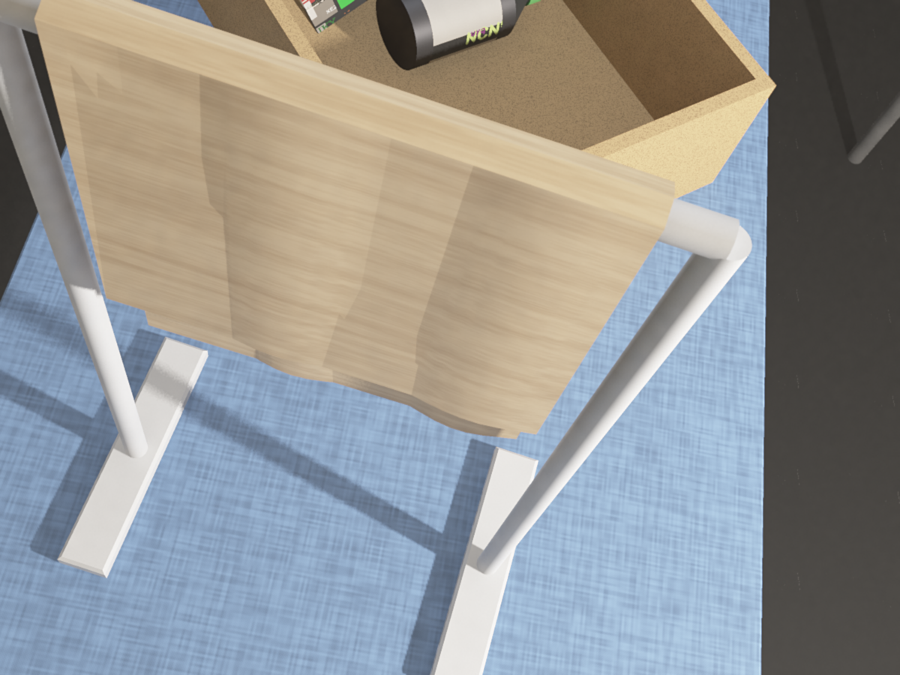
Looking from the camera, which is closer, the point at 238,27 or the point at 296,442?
the point at 296,442

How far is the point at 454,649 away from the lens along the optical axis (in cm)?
62.7

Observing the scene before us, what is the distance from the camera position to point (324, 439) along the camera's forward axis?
2.255ft

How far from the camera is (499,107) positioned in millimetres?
835

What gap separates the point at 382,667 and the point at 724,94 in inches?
17.76

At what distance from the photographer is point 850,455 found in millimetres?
1627

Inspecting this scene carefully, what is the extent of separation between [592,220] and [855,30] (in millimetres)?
2011

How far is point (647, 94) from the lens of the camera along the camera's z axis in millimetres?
848

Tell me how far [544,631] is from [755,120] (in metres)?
0.479

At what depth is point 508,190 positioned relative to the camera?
30.3 centimetres

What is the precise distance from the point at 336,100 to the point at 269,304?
0.123 metres

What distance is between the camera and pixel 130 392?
57.3 cm

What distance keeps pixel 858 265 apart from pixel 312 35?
1276 mm

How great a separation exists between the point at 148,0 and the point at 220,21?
2.86 inches

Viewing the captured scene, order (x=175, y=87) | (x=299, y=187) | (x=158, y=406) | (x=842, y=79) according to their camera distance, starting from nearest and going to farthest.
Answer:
(x=175, y=87)
(x=299, y=187)
(x=158, y=406)
(x=842, y=79)

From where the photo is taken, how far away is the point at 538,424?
1.410 ft

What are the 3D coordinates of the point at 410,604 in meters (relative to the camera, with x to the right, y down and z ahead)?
(-0.025, 0.169, 0.647)

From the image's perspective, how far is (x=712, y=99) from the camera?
71.7 cm

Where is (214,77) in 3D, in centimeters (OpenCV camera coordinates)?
(-6.8, -7.5, 29.7)

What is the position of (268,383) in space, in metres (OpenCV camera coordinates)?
(-0.124, 0.032, 0.699)

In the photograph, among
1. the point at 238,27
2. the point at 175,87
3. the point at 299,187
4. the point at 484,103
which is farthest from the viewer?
the point at 484,103

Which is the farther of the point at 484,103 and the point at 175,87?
the point at 484,103

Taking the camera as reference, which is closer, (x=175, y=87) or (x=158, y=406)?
(x=175, y=87)
